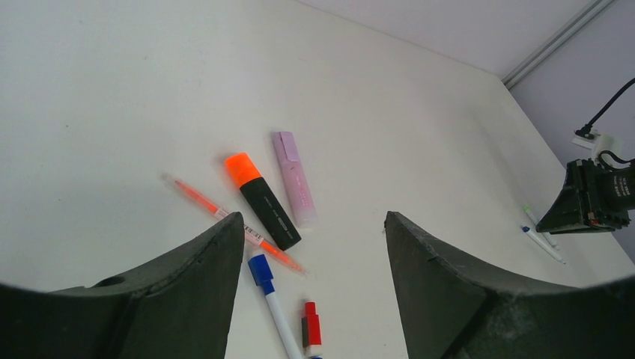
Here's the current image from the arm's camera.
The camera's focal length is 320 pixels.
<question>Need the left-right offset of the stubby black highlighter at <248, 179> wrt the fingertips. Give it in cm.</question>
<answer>left 6.7 centimeters</answer>
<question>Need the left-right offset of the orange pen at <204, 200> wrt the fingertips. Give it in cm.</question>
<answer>left 10.4 centimeters</answer>
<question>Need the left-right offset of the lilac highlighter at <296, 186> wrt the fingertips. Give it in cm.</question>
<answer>left 2.2 centimeters</answer>
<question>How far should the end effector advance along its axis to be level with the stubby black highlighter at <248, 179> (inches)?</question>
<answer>4.7 inches</answer>
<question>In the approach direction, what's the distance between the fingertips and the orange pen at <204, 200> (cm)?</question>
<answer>9.3 centimeters</answer>
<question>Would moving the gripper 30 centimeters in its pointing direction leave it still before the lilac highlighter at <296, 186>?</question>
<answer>nope</answer>
